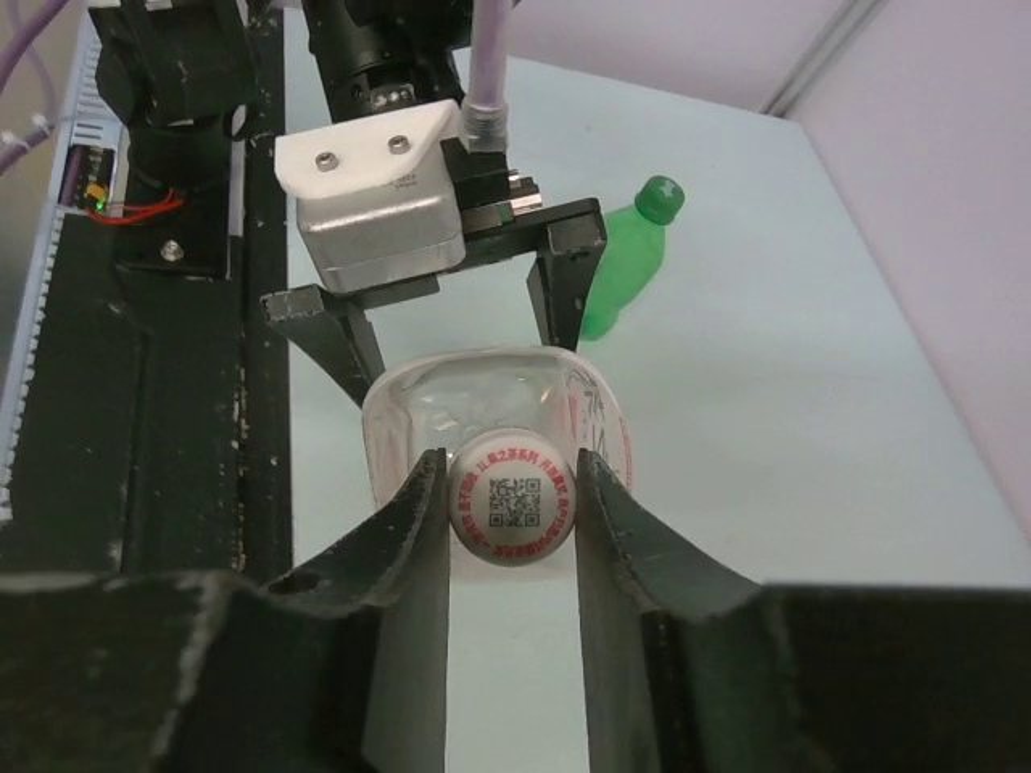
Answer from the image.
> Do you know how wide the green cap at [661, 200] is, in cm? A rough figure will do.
3 centimetres
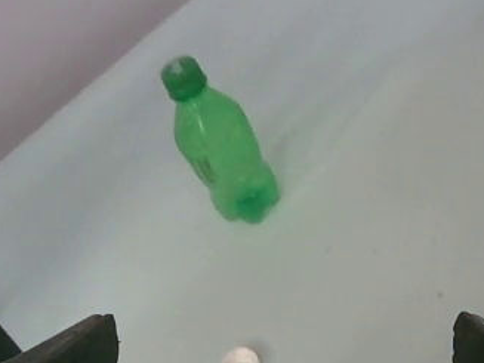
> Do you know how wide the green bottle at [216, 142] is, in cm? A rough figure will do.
6 centimetres
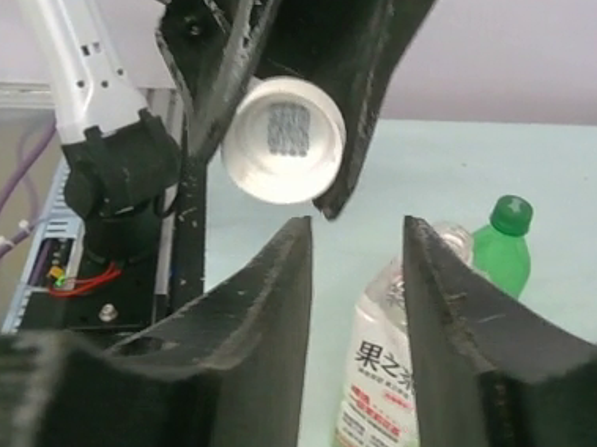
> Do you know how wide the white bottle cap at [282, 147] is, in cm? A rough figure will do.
3 centimetres
